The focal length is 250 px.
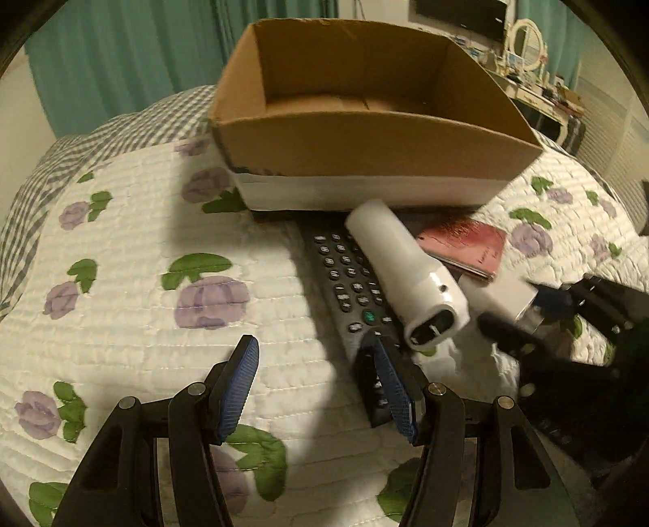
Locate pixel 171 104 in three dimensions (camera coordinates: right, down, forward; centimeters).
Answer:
(-25.3, -30.4, 30.5)

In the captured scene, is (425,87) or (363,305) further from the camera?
(425,87)

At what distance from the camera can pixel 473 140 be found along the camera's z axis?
10.4 cm

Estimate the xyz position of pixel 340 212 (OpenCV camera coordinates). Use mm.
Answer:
(18, -46, 173)

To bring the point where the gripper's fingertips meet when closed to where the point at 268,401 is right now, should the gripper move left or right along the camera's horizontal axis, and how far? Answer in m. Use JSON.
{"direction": "left", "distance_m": 0.025}

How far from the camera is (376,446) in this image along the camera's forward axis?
0.110m

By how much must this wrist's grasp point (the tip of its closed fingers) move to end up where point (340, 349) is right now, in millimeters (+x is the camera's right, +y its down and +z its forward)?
(15, 6, 9)

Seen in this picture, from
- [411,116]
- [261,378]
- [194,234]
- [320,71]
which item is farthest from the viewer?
[320,71]

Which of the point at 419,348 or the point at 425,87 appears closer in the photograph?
the point at 419,348

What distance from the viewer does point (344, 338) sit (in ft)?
0.428

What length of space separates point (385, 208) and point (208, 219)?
0.442ft

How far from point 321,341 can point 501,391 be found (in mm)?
127

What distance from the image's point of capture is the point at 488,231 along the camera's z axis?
162 millimetres

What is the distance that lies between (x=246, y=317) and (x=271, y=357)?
0.095 ft

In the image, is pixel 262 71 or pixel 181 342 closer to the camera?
pixel 181 342

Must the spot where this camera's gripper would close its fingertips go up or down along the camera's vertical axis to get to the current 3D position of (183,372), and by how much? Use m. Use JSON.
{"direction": "down", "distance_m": 0.019}

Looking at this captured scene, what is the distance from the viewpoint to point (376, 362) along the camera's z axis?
10.9 cm

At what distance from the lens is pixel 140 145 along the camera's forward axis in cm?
22.3

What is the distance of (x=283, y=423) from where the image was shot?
0.116 m

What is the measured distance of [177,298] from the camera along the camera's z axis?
14.6cm

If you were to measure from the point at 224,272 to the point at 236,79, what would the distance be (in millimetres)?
133

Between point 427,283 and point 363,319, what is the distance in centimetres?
4.1

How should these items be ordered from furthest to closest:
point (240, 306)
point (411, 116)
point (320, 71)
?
1. point (320, 71)
2. point (240, 306)
3. point (411, 116)

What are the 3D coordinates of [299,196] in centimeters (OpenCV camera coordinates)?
(-1.0, -5.1, 15.2)

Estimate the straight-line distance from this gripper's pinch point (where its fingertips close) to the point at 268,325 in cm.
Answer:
3.1

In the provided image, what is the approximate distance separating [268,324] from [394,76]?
0.298 m

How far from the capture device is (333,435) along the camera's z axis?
11.4cm
